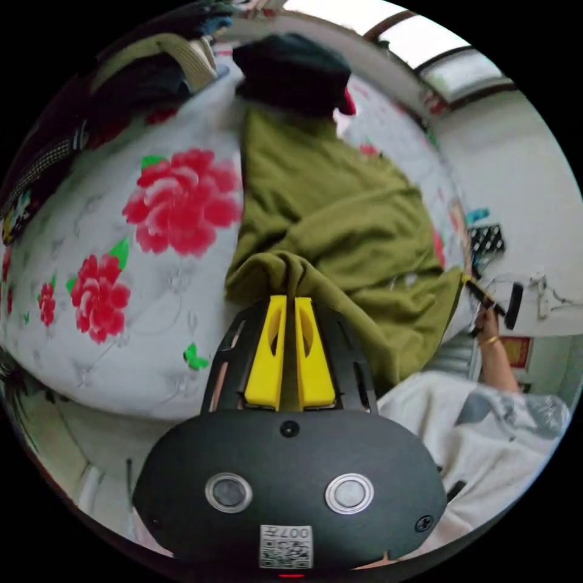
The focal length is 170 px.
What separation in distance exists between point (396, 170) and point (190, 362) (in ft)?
2.355

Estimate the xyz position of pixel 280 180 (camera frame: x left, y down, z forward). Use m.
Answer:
(0.019, -0.186, 0.237)

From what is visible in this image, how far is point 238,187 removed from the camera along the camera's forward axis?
0.771 ft

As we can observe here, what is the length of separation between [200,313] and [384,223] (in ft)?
1.264

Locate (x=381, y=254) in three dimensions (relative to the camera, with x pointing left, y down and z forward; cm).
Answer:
(-18.4, -8.8, 31.9)

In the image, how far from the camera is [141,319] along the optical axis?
179 mm

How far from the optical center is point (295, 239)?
226mm

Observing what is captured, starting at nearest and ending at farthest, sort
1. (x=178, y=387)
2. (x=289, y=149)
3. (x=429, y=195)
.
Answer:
(x=178, y=387), (x=289, y=149), (x=429, y=195)

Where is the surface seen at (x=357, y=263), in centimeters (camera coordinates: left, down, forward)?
(-11.7, -5.9, 29.1)

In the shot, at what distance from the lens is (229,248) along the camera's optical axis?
0.229m

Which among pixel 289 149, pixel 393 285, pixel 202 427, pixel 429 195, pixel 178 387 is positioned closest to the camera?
pixel 202 427

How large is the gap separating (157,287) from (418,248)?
0.564m

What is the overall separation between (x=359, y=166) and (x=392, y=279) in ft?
0.944

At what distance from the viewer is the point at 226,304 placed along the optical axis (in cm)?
22.5

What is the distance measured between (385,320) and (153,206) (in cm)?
47.1

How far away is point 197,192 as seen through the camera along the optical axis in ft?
0.695

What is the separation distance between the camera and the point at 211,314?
0.713 feet

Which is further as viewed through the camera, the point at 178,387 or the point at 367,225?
the point at 367,225

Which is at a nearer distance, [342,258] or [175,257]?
[175,257]

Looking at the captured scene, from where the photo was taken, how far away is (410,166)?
1.671 feet

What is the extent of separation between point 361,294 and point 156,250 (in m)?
0.342

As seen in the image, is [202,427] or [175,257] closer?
[202,427]

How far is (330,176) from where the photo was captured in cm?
28.8
